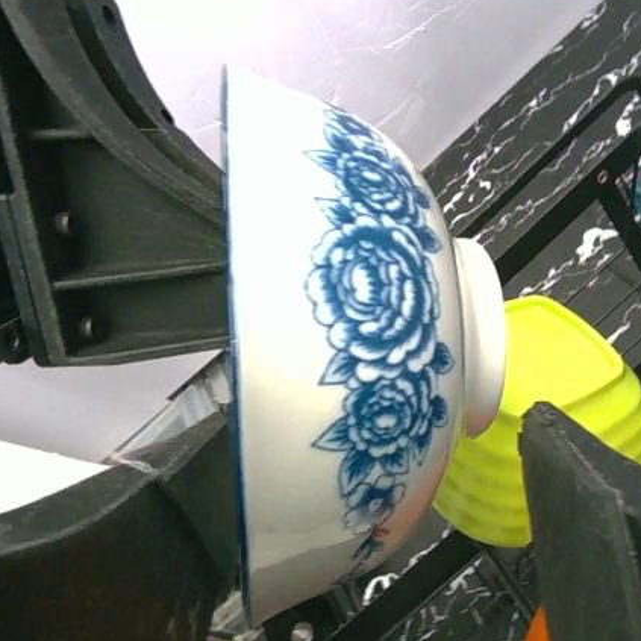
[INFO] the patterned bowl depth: 4.2 inches
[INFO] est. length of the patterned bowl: 3.4 inches
